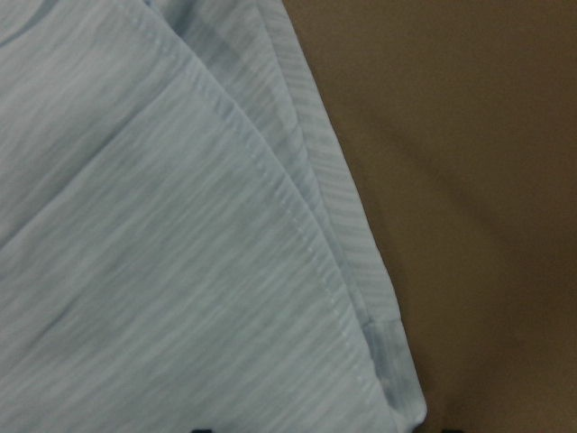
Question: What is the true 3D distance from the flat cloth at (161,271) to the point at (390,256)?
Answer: About 81 millimetres.

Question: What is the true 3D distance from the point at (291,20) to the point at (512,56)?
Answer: About 80 millimetres.

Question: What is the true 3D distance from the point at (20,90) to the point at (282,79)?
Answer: About 97 millimetres.

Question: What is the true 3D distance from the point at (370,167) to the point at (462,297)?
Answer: About 55 millimetres.

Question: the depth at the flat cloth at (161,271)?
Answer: 148 millimetres, roughly.

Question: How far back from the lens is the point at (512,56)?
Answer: About 149 millimetres.

